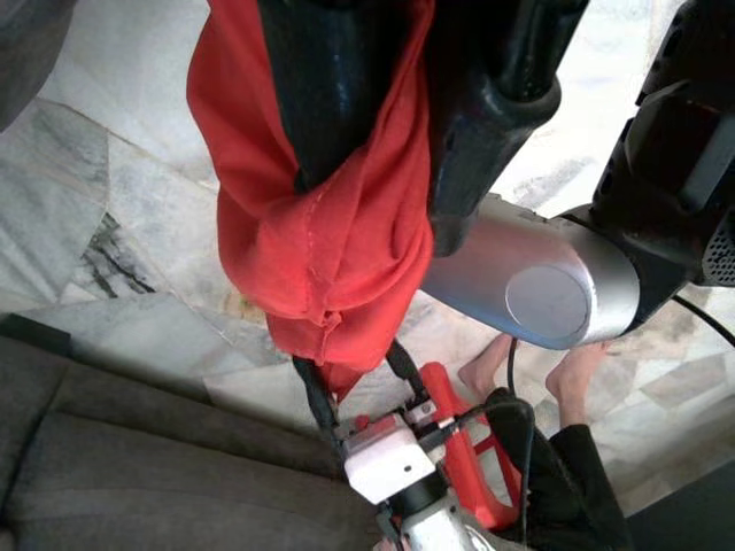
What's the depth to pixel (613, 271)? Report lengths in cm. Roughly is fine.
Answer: Its depth is about 27 centimetres.
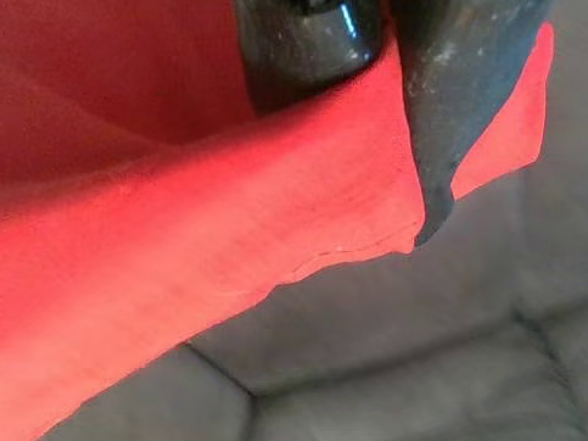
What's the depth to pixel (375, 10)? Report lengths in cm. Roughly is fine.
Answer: Its depth is about 5 centimetres.
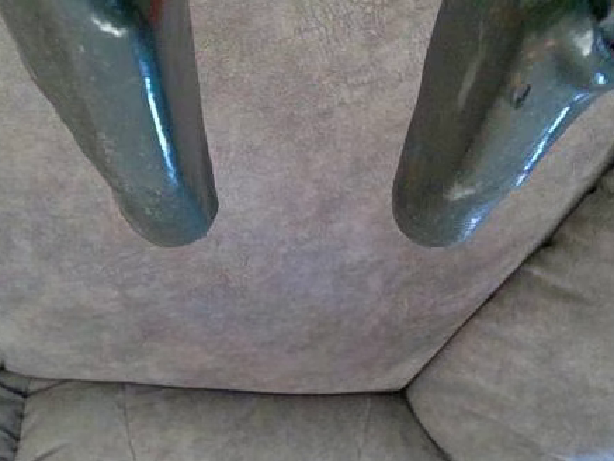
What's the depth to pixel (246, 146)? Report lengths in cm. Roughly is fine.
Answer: Its depth is about 37 centimetres.
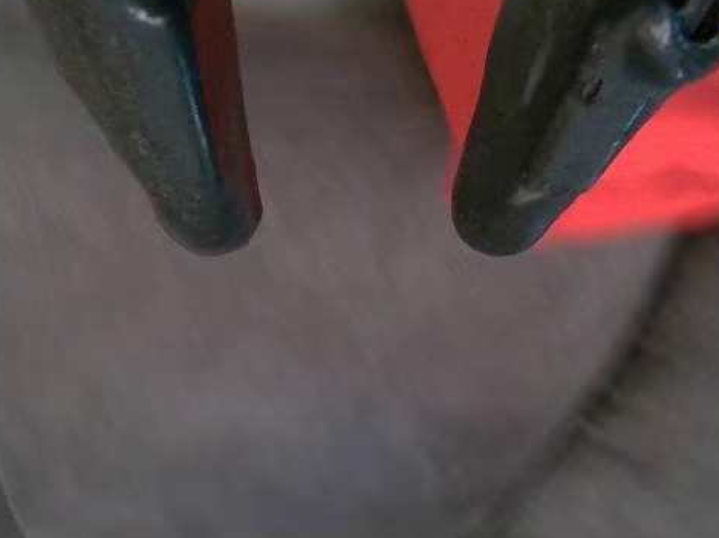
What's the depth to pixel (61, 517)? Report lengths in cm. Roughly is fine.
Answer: Its depth is about 50 centimetres.
